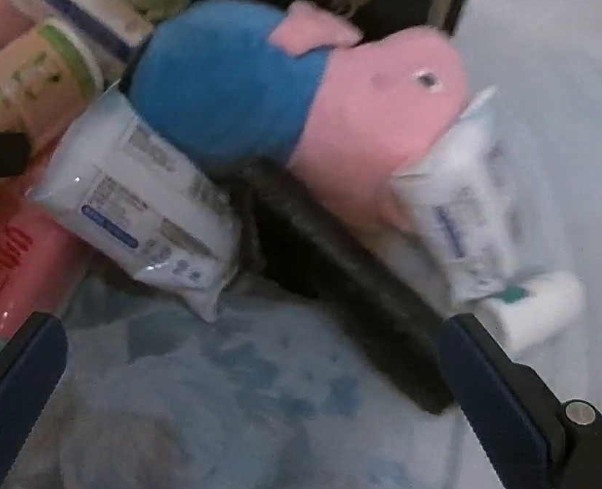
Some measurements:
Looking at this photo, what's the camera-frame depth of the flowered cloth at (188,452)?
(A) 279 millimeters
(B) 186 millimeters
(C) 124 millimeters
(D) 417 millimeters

B

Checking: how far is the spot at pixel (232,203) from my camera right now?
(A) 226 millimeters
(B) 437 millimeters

A

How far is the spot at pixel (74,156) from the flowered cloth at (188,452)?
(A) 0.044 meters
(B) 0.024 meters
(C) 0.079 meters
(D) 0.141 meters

D

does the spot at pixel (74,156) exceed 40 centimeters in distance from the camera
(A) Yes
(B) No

B

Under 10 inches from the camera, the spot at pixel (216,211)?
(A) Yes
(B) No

A

